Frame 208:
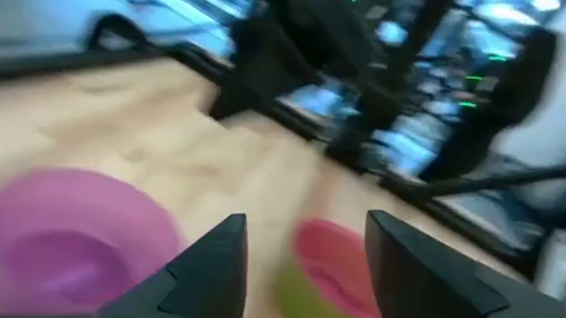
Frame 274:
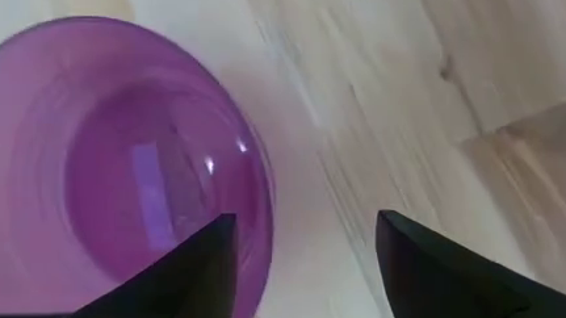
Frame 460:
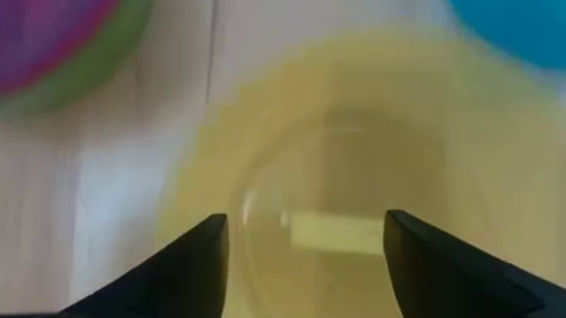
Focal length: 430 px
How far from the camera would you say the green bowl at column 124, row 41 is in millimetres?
149
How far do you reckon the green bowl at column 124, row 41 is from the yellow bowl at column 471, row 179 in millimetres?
136
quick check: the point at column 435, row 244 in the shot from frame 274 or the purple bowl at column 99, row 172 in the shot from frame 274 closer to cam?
point at column 435, row 244 in the shot from frame 274
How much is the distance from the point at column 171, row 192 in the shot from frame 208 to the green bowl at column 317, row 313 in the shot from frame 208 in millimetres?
180
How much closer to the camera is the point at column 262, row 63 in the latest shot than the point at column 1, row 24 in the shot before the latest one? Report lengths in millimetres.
25
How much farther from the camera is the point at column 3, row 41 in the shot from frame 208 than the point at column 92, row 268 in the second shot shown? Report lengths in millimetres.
2179
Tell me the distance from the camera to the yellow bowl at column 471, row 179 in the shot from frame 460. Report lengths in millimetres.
160
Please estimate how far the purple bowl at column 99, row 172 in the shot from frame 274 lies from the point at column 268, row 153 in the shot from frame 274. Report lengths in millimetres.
72
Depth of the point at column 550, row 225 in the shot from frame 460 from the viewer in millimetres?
161
